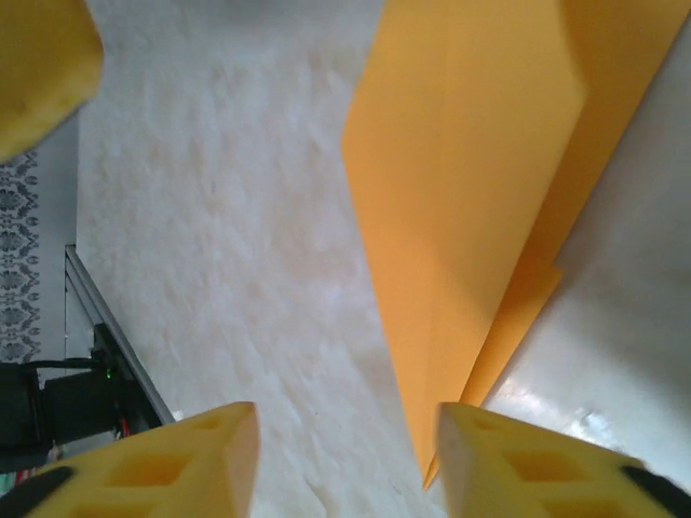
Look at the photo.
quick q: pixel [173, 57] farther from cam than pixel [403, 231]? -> yes
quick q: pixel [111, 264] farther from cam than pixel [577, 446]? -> yes
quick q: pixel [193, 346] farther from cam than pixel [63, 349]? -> no
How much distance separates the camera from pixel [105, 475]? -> 6.3cm
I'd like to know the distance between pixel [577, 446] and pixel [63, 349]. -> 79.7cm
